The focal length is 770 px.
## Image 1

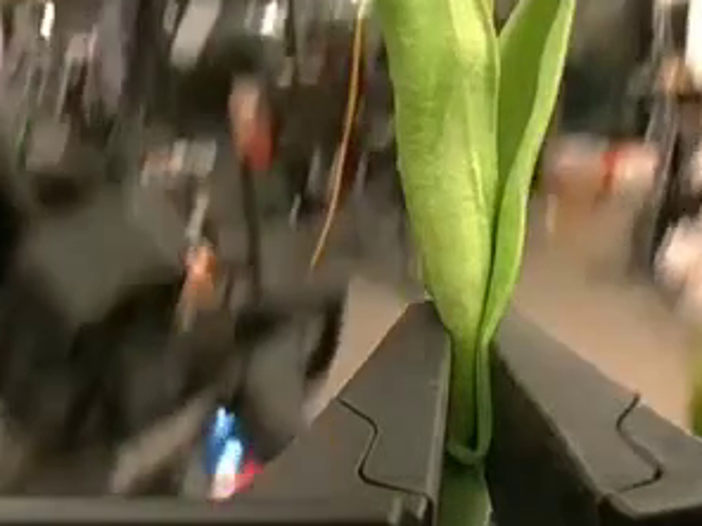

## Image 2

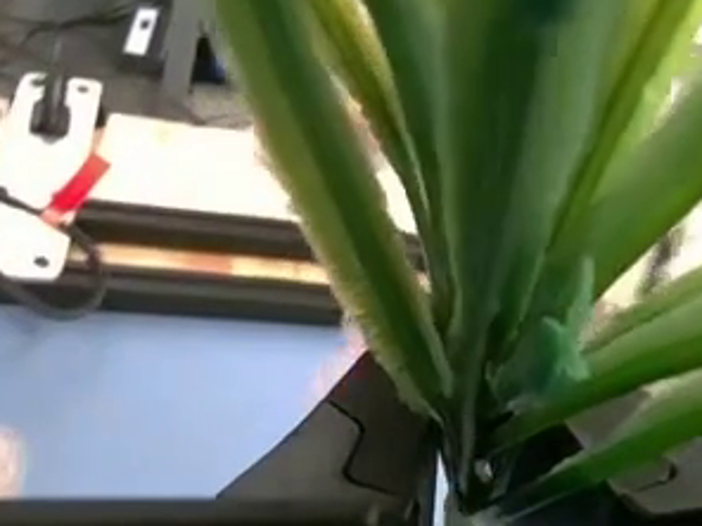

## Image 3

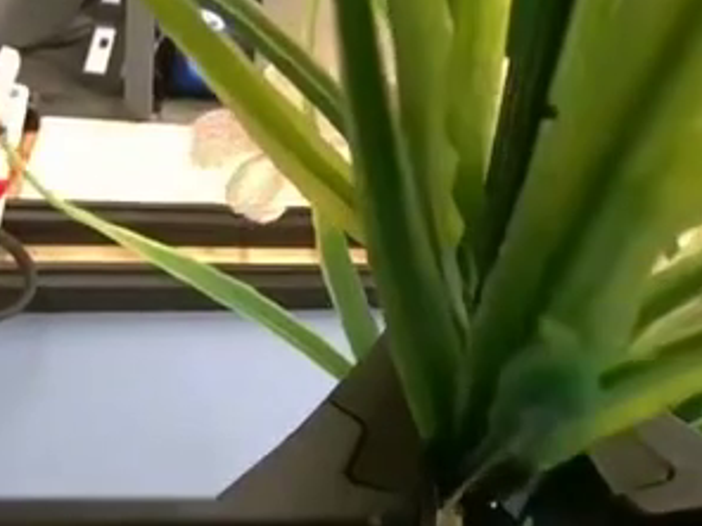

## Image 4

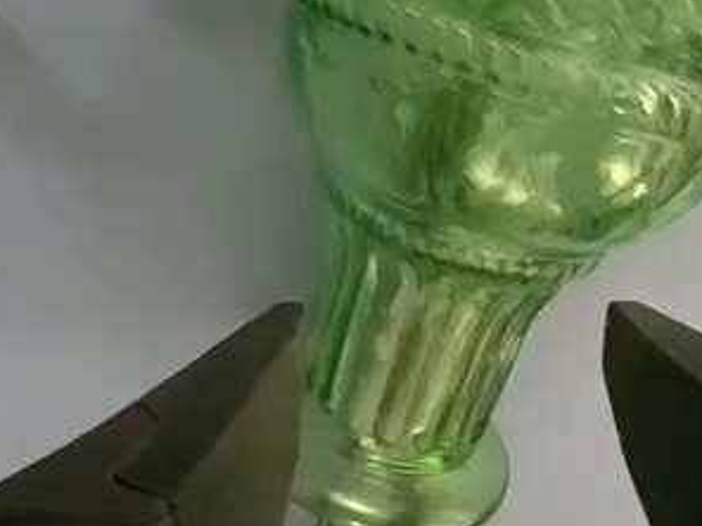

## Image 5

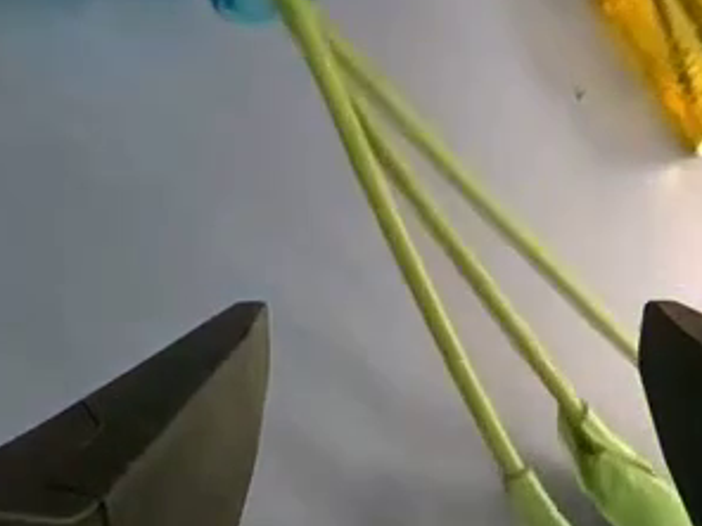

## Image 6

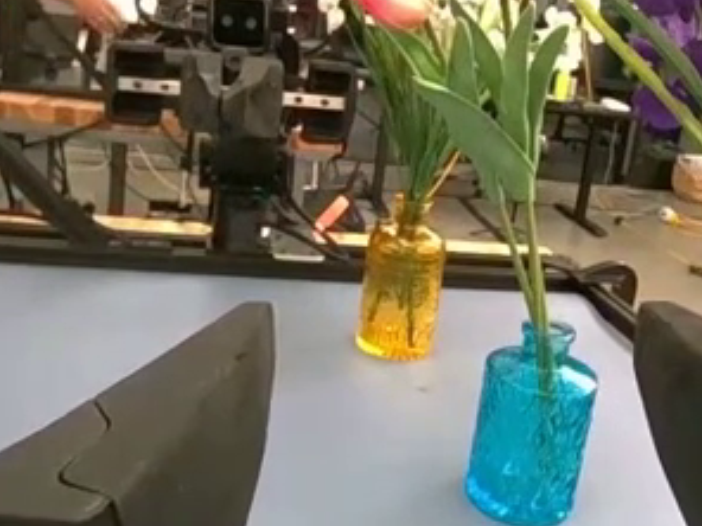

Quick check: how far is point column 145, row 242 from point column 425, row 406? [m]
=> Just about 0.36 m.
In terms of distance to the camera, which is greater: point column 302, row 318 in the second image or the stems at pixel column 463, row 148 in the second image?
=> Point column 302, row 318 in the second image, it's more distant.
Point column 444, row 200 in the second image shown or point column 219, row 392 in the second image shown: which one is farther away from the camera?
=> I think point column 219, row 392 in the second image shown.
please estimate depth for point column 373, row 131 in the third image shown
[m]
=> I'd estimate 0.07 m.
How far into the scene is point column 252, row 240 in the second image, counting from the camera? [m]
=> Around 0.47 m.
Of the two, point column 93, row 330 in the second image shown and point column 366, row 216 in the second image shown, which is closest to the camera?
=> Point column 366, row 216 in the second image shown is the nearer one.
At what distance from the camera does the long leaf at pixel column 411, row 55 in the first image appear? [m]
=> Estimated at 0.09 m.
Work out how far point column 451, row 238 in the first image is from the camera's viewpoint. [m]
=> Roughly 0.10 m from the viewpoint.
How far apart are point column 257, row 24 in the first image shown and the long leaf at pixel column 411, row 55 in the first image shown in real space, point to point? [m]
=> 4.07 m or so.
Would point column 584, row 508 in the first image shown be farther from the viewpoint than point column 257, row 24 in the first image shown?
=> no
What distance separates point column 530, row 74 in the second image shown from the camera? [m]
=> Roughly 0.06 m from the viewpoint.
